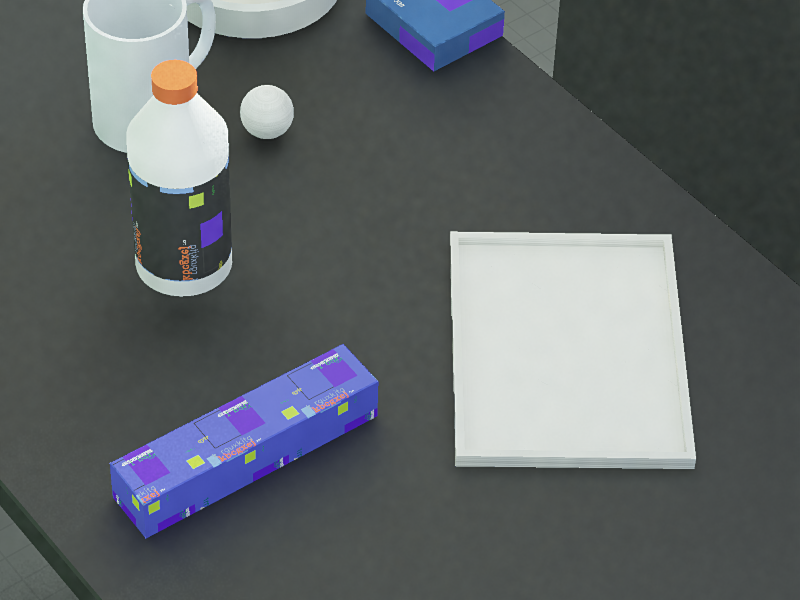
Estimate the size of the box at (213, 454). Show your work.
Actual size ≈ 18.7 cm
Edge pixels: (119, 505), (369, 372)
Apparent size = √((369 − 119)² + (505 − 372)²) = 283 px
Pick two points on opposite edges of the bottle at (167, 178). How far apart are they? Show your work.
Actual size ≈ 6.7 cm
Edge pixels: (129, 180), (228, 175)
Apparent size = √((228 − 129)² + (180 − 175)²) = 99 px
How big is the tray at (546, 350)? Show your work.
Actual size ≈ 15.8 cm
Edge pixels: (453, 350), (683, 350)
Apparent size = 683 − 453 = 230 px
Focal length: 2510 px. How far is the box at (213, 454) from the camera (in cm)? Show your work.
Distance = focal length × actual size / apparent size = 2510 × 18.7 / 283 = 165.9 cm
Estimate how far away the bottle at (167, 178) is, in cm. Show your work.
Distance = focal length × actual size / apparent size = 2510 × 6.7 / 99 = 169.9 cm
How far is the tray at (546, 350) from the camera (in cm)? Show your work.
Distance = focal length × actual size / apparent size = 2510 × 15.8 / 230 = 172.4 cm
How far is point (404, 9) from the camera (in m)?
1.94
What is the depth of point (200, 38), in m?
1.88
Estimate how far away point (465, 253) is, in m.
1.79
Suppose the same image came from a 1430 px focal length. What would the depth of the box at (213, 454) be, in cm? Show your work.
Distance = focal length × actual size / apparent size = 1430 × 18.7 / 283 = 94.5 cm
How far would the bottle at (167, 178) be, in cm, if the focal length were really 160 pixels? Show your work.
Distance = focal length × actual size / apparent size = 160 × 6.7 / 99 = 10.8 cm
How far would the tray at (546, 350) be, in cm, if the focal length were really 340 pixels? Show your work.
Distance = focal length × actual size / apparent size = 340 × 15.8 / 230 = 23.4 cm
